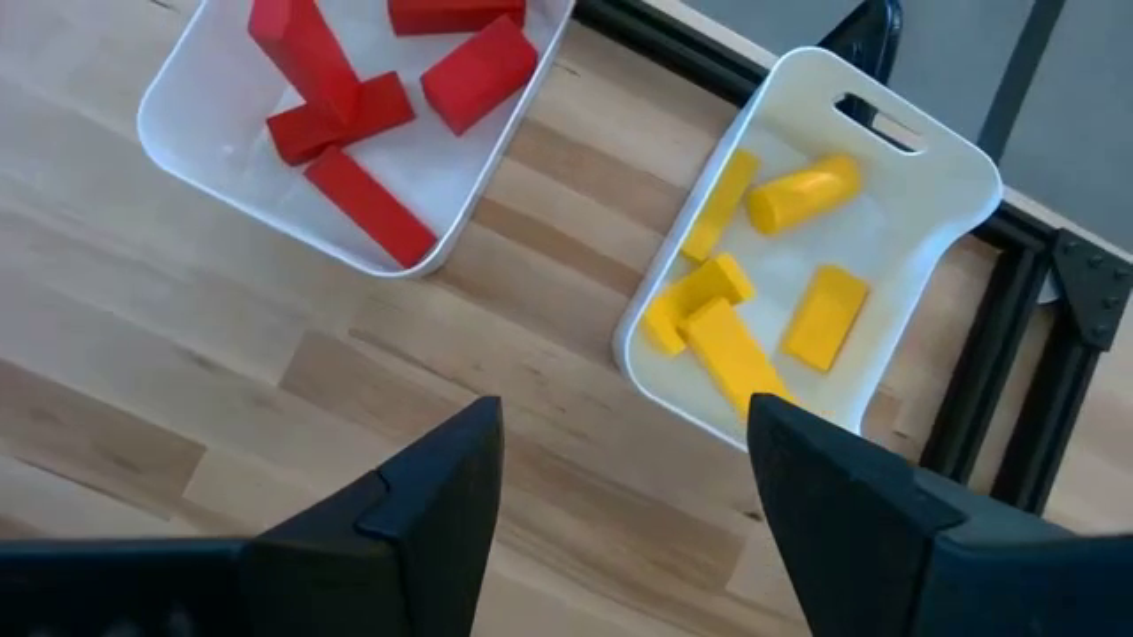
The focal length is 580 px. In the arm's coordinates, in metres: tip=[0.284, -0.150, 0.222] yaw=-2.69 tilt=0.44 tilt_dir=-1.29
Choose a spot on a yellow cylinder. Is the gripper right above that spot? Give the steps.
Yellow cylinder: pixel (816, 188)
Spot straight below the gripper: (562, 379)
Error right in the picture ≈ 0.152 m
Error up in the picture ≈ 0.115 m
Picture right, in the arm's axes = (cos(yaw), sin(yaw)) = (cos(-2.69), sin(-2.69)) = (-0.900, -0.436)
Picture up, in the arm's axes = (-sin(yaw), cos(yaw)) = (0.436, -0.900)
Move = error right × picture right + error up × picture up = 0.152 × (-0.900, -0.436) + 0.115 × (0.436, -0.900) = (-0.087, -0.170) m
Goal = tip + move = (0.284, -0.150) + (-0.087, -0.170) = (0.197, -0.320) m
Length of the move = √((-0.087)² + (-0.170)²) = 0.191 m
Lined up (within 0.02 m)? 0.191 ≥ 0.02, so no
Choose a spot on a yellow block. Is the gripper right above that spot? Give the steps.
Yellow block: pixel (836, 294)
Spot straight below the gripper: (562, 379)
Error right in the picture ≈ 0.173 m
Error up in the picture ≈ 0.054 m
Picture right, in the arm's axes = (cos(yaw), sin(yaw)) = (cos(-2.69), sin(-2.69)) = (-0.900, -0.436)
Picture up, in the arm's axes = (-sin(yaw), cos(yaw)) = (0.436, -0.900)
Move = error right × picture right + error up × picture up = 0.173 × (-0.900, -0.436) + 0.054 × (0.436, -0.900) = (-0.132, -0.124) m
Goal = tip + move = (0.284, -0.150) + (-0.132, -0.124) = (0.152, -0.274) m
Length of the move = √((-0.132)² + (-0.124)²) = 0.181 m
Lined up (within 0.02 m)? 0.181 ≥ 0.02, so no
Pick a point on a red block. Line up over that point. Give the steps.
Red block: pixel (485, 69)
Spot straight below the gripper: (562, 379)
Error right in the picture ≈ -0.045 m
Error up in the picture ≈ 0.170 m
Picture right, in the arm's axes = (cos(yaw), sin(yaw)) = (cos(-2.69), sin(-2.69)) = (-0.900, -0.436)
Picture up, in the arm's axes = (-sin(yaw), cos(yaw)) = (0.436, -0.900)
Move = error right × picture right + error up × picture up = -0.045 × (-0.900, -0.436) + 0.170 × (0.436, -0.900) = (0.115, -0.133) m
Goal = tip + move = (0.284, -0.150) + (0.115, -0.133) = (0.399, -0.283) m
Length of the move = √(0.115² + (-0.133)²) = 0.176 m
Lined up before the move (within 0.02 m)? 0.176 ≥ 0.02, so no
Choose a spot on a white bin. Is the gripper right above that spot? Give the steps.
White bin: pixel (218, 89)
Spot straight below the gripper: (562, 379)
Error right in the picture ≈ -0.173 m
Error up in the picture ≈ 0.143 m
Picture right, in the arm's axes = (cos(yaw), sin(yaw)) = (cos(-2.69), sin(-2.69)) = (-0.900, -0.436)
Picture up, in the arm's axes = (-sin(yaw), cos(yaw)) = (0.436, -0.900)
Move = error right × picture right + error up × picture up = -0.173 × (-0.900, -0.436) + 0.143 × (0.436, -0.900) = (0.218, -0.053) m
Goal = tip + move = (0.284, -0.150) + (0.218, -0.053) = (0.502, -0.203) m
Length of the move = √(0.218² + (-0.053)²) = 0.224 m
Lined up (within 0.02 m)? 0.224 ≥ 0.02, so no
